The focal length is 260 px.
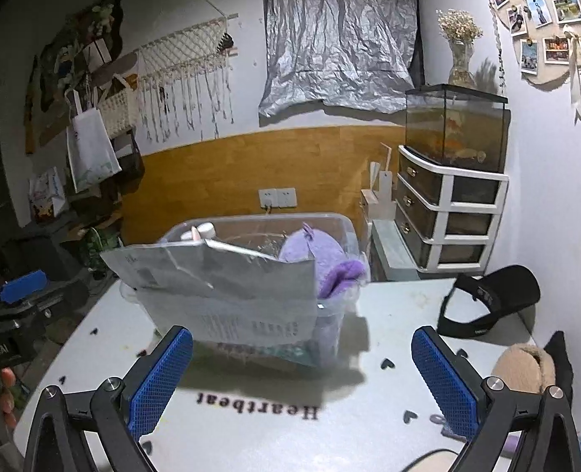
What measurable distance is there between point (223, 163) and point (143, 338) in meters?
0.853

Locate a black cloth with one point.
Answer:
(560,356)

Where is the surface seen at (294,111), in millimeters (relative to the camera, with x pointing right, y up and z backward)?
(13, 527, -1011)

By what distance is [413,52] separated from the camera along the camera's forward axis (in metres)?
0.841

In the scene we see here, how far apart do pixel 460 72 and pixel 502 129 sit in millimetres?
175

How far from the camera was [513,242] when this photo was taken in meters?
0.473

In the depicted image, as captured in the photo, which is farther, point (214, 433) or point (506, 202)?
point (506, 202)

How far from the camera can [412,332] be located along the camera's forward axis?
0.466m

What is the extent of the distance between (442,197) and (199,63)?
3.658 feet

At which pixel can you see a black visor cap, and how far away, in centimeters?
[490, 297], 45.4 centimeters

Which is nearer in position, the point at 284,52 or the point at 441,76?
the point at 441,76

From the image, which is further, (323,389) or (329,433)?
(323,389)

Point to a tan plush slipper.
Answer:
(524, 368)

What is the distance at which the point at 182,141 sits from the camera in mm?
1125

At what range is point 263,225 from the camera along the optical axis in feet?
1.758

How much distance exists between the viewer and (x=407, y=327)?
18.92 inches

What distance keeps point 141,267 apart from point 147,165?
1127mm

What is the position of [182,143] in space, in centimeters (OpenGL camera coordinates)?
(-52.7, 45.4, -113.1)

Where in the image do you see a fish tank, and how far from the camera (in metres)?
(455, 125), 0.461 metres

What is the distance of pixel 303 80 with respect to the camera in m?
0.971

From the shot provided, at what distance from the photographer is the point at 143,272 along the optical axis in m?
0.314
